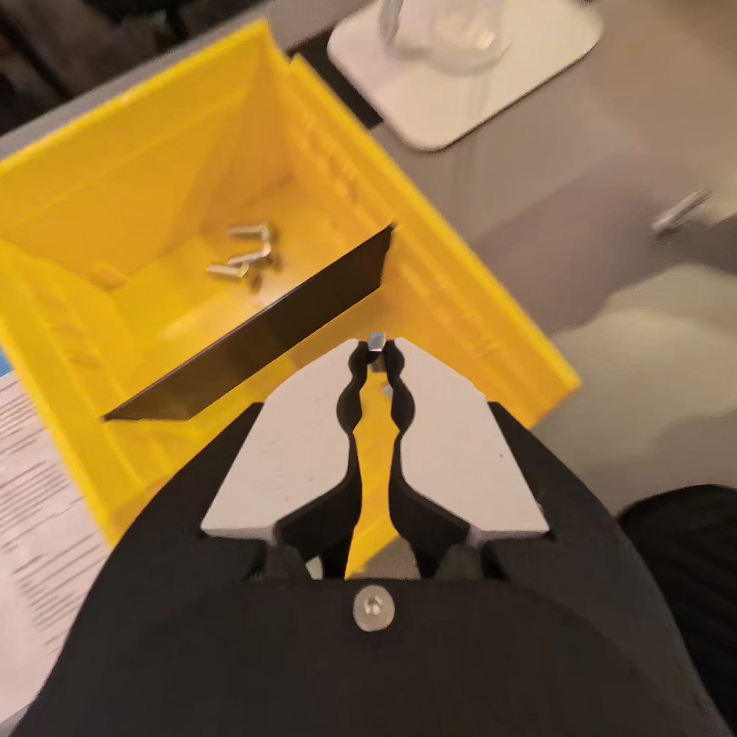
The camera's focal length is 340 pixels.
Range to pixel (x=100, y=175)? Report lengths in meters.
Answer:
0.218 m
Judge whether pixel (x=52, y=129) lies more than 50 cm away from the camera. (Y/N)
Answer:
N
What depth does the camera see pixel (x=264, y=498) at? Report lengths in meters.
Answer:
0.069 m
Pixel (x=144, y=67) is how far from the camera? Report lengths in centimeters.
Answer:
33.2 cm
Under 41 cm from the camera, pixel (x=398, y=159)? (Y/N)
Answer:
Y
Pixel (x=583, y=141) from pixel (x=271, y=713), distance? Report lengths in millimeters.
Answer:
421 mm
